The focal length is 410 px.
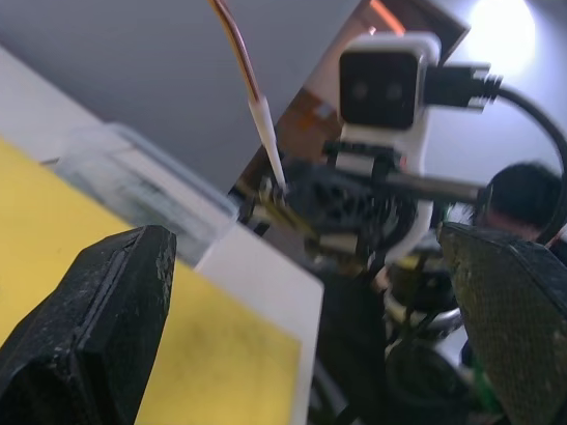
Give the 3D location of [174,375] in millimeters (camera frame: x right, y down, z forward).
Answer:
(-78, 116, 289)

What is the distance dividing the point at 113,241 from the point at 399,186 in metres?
0.143

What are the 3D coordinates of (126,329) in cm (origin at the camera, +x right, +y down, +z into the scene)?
(-2.5, 1.9, 6.5)

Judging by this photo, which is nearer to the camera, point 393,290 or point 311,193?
point 311,193

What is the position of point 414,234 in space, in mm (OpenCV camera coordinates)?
(64, 11, 203)

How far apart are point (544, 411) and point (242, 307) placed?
1.204 ft

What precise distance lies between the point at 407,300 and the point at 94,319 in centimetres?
31.5

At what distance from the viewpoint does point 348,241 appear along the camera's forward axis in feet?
0.664

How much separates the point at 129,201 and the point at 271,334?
0.206 metres

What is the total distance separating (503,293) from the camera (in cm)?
7.7

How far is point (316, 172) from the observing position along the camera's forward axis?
0.668ft

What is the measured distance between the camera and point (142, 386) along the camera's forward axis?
0.242ft

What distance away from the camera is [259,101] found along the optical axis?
0.149m

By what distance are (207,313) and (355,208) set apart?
22.3 cm

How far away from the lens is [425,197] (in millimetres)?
188

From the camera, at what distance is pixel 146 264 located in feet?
0.252

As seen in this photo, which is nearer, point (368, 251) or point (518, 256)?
point (518, 256)

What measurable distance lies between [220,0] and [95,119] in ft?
1.824

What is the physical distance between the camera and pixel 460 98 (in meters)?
0.198

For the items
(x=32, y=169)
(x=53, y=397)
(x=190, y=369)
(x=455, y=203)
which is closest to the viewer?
(x=53, y=397)

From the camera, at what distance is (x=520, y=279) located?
0.238 ft

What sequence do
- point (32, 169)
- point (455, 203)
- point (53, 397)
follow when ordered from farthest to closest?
point (32, 169) > point (455, 203) > point (53, 397)
